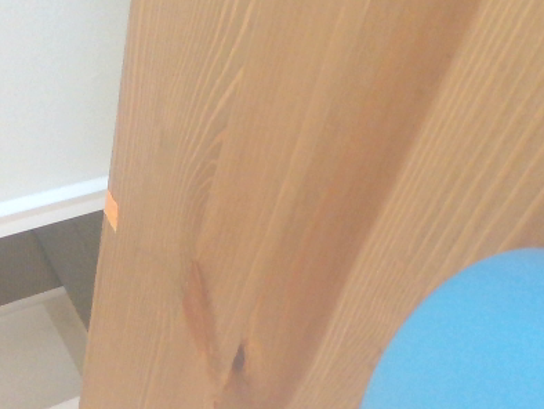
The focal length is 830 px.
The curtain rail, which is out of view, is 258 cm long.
Find the depth of the spot at pixel (62, 264). Report lengths in inches.
Answer:
about 124.0 in
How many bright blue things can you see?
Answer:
There is one bright blue thing, in the lower right corner.
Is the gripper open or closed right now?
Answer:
I can't tell, because no gripper fingers can be clearly made out in the photo.
From where the camera sits, does the small orange tag at (113, 210) lie nearer than the spot at pixel (401, 401)? Write 1 for yes and 0 for no.
Answer:
0
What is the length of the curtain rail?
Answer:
The curtain rail is 258 cm long.
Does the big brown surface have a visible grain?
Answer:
Yes, grain lines run along it.
